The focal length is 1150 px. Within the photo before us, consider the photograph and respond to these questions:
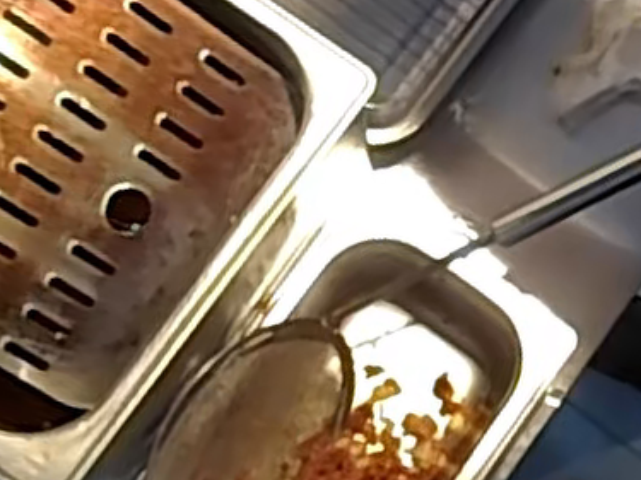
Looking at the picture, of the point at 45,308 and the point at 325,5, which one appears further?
the point at 325,5

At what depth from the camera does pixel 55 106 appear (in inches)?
23.45

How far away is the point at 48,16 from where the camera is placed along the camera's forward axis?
59.0cm

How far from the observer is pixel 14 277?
0.601 metres

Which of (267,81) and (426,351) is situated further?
(426,351)

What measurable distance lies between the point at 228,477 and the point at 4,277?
8.01 inches

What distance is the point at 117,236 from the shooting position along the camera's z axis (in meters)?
0.607

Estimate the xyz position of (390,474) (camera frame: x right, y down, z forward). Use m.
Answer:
(0.046, 0.152, 0.743)

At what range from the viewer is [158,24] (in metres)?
0.601

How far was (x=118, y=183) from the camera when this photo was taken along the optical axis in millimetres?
604

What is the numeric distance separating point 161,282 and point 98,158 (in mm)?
72

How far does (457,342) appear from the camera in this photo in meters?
0.757

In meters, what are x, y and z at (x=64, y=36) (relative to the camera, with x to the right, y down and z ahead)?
(-0.126, -0.101, 0.593)

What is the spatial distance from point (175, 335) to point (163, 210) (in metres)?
0.076

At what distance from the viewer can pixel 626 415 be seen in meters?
1.495

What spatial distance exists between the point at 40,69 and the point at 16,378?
0.516 ft

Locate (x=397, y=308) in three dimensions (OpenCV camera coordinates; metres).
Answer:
(0.052, 0.046, 0.767)

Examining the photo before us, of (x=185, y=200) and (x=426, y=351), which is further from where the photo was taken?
(x=426, y=351)

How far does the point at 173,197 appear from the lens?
610mm

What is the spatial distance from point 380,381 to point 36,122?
29.1 cm

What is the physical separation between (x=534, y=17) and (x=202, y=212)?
0.315 m
